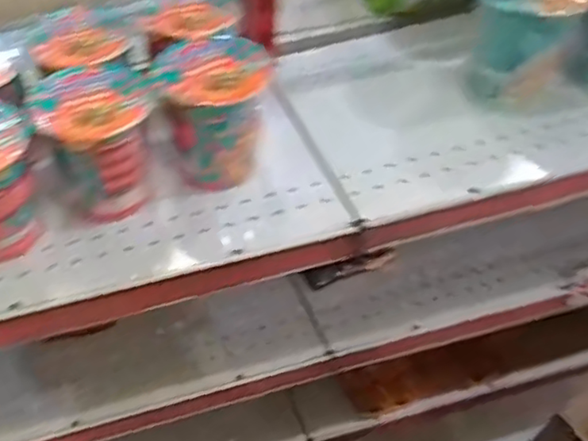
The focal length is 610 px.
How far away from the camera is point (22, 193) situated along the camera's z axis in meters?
0.539

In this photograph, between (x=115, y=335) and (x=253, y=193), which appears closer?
(x=253, y=193)

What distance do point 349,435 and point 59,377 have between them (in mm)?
495

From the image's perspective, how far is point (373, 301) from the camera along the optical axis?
837 mm

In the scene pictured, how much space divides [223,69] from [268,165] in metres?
0.130

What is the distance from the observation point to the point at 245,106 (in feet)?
1.858

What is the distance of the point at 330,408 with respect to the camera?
1.010m

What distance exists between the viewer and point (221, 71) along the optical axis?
555mm

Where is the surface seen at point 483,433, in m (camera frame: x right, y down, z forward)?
(0.405, 0.468, 1.354)

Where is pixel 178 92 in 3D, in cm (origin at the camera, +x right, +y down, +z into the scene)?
(-10.2, -10.7, 54.1)

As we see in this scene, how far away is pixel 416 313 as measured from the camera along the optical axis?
842mm

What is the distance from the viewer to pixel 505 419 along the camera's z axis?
4.311ft

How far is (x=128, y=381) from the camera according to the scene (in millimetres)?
750

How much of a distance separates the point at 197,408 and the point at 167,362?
7.0 centimetres

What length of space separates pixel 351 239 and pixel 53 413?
0.442 meters

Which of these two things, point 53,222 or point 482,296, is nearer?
point 53,222

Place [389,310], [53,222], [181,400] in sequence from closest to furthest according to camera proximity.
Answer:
[53,222], [181,400], [389,310]

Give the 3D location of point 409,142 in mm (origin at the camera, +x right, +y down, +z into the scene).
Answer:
(115, -76, 690)

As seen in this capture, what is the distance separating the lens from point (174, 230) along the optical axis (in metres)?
0.585

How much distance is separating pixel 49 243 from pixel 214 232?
6.21 inches

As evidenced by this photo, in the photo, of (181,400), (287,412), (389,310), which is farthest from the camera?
(287,412)

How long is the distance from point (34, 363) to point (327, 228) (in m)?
0.417
